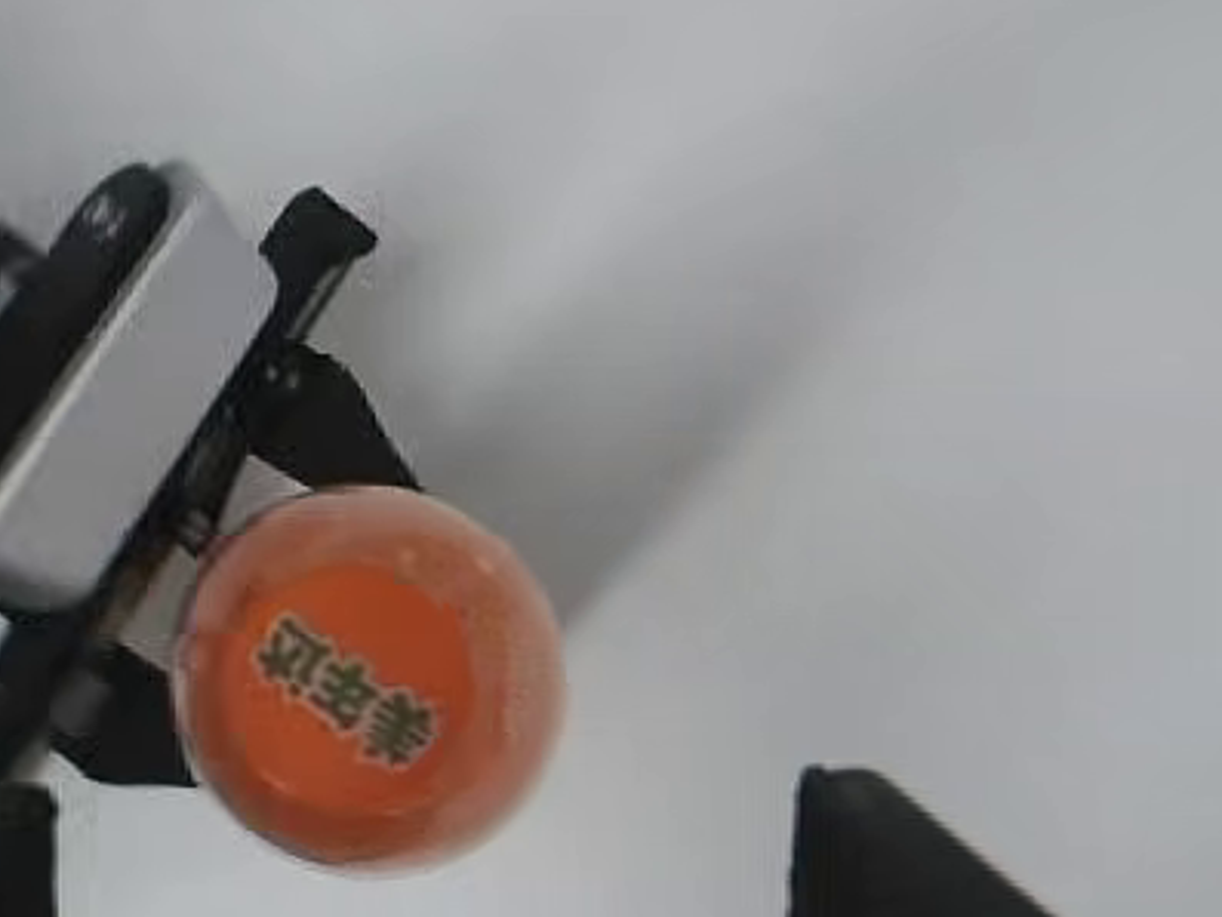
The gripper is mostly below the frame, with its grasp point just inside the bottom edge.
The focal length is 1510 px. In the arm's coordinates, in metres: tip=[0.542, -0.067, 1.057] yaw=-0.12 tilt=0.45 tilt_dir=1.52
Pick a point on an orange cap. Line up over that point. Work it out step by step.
Orange cap: pixel (370, 681)
Spot straight below the gripper: (443, 806)
Offset right in the image ~ -0.008 m
Offset up in the image ~ 0.015 m
Image right, in the arm's axes = (cos(yaw), sin(yaw)) = (cos(-0.12), sin(-0.12)) = (0.993, -0.120)
Image up, in the arm's axes = (-sin(yaw), cos(yaw)) = (0.120, 0.993)
Move = offset right * image right + offset up * image up = -0.008 * (0.993, -0.120) + 0.015 * (0.120, 0.993) = (-0.006, 0.016) m
Target = tip + move = (0.542, -0.067) + (-0.006, 0.016) = (0.536, -0.051) m
Length of the move = sqrt((-0.006)**2 + 0.016**2) = 0.017 m
Lined up before the move (within 0.02 m)? 0.017 < 0.02, so yes
